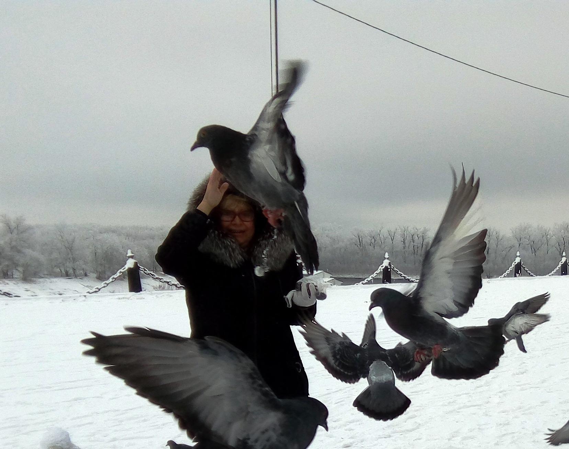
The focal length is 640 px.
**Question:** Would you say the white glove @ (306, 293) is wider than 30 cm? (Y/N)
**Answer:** N.

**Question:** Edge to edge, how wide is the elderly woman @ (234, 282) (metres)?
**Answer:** That'd be about 0.473 m.

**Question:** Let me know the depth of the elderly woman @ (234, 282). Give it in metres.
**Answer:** Its depth is about 2.517 m.

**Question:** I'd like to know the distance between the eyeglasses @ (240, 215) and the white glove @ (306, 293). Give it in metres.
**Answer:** I'd say 0.424 m.

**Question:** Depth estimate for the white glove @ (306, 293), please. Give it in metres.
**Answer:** 2.617 m from the camera.

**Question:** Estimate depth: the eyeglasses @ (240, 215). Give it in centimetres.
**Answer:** Estimated at 254.8 cm.

